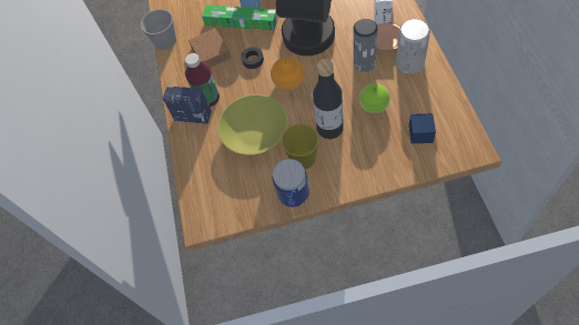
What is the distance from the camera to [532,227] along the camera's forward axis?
1.776 m

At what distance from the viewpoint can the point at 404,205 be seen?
1.851m

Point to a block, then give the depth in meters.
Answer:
[422, 128], 1.152 meters

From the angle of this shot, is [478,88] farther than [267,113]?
Yes

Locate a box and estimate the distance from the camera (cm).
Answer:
(240, 17), 136.2 cm

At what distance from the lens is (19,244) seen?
1.926 m

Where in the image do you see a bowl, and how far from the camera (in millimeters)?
[387, 37], 1326 millimeters

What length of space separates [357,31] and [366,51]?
5.9 centimetres

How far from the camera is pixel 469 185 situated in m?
1.861

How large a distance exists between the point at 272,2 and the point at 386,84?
0.398m

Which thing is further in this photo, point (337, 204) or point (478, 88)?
point (478, 88)

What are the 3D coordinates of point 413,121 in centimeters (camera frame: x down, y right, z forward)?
(-8.8, 26.2, 116.2)

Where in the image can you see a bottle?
(327, 102)

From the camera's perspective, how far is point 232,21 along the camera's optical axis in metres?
1.375

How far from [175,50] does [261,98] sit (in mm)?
305

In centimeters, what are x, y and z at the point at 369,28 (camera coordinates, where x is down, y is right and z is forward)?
(-29.4, 17.6, 117.9)

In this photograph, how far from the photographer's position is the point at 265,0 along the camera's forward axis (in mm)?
1431

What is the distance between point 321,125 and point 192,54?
0.322 metres

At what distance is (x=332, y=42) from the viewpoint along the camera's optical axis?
4.370 feet

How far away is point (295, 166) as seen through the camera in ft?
3.557

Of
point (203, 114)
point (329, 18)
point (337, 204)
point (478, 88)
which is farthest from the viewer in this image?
point (478, 88)
